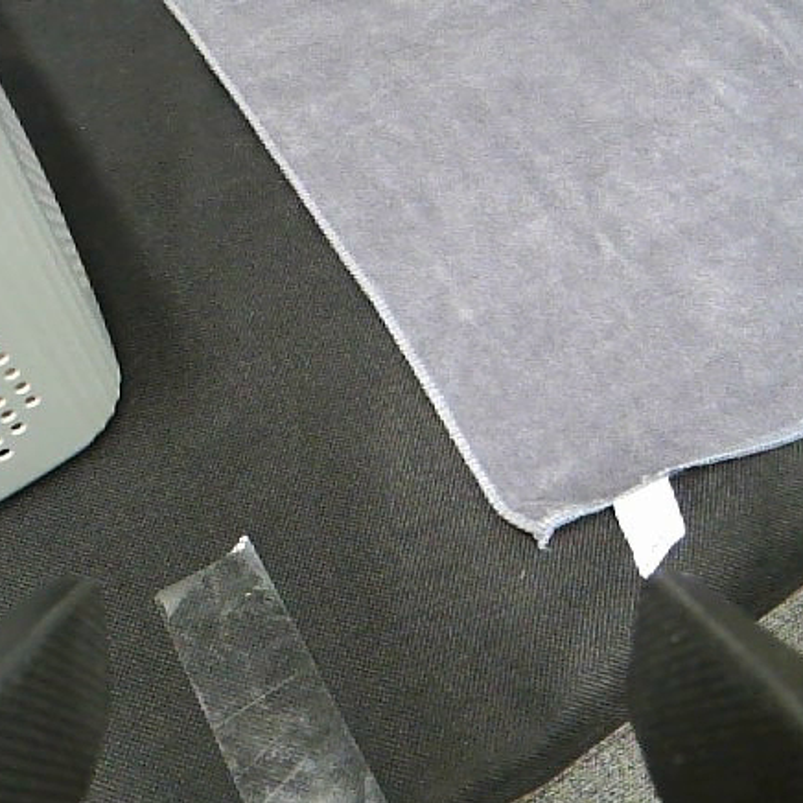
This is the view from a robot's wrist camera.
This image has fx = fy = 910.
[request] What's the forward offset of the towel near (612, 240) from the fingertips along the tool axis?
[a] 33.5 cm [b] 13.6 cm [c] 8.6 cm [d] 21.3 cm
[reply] a
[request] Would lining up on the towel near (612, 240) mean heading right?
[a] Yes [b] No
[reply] a
